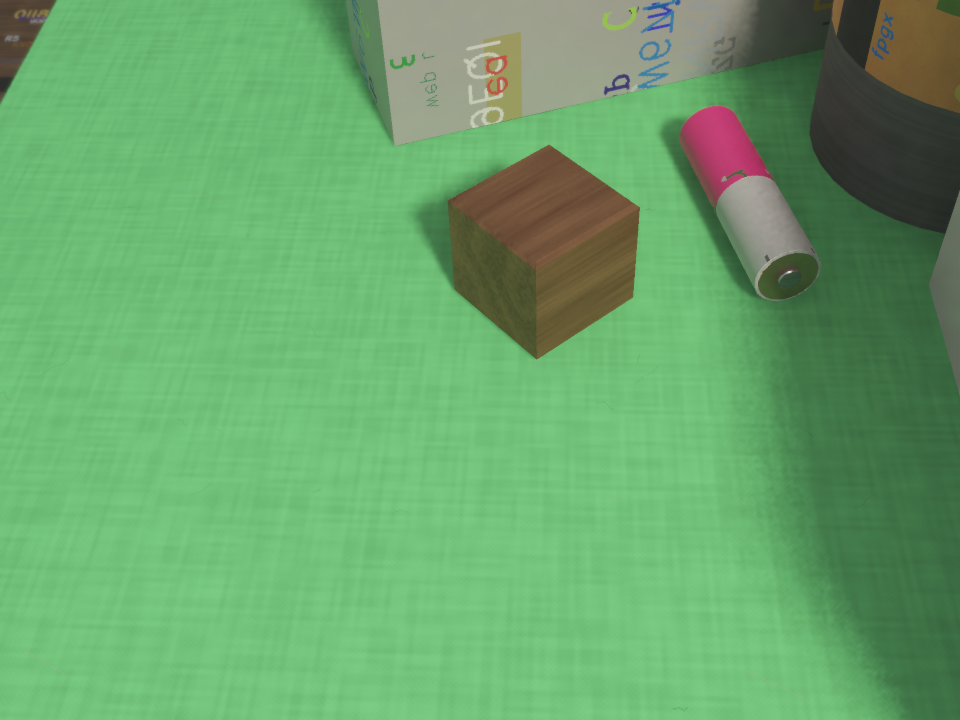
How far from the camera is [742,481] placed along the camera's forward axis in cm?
28.2

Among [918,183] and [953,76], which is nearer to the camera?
[953,76]

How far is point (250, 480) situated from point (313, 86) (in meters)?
0.16

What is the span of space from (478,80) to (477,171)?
0.092ft

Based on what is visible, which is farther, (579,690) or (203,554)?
(203,554)

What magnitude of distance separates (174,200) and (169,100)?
0.172 feet

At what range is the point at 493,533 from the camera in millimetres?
275

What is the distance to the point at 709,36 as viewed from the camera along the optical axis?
14.95 inches

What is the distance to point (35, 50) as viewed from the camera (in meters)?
0.42

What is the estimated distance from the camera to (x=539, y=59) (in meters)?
0.37

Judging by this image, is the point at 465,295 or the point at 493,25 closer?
the point at 465,295

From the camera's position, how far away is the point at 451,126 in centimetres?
37.4

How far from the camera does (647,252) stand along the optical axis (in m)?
0.34

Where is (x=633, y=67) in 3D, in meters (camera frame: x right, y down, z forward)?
(0.049, -0.093, 0.379)

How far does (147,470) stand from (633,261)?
13.4 cm

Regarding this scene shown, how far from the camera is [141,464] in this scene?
293 mm

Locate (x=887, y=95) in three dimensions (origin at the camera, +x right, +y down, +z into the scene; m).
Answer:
(0.109, -0.071, 0.319)
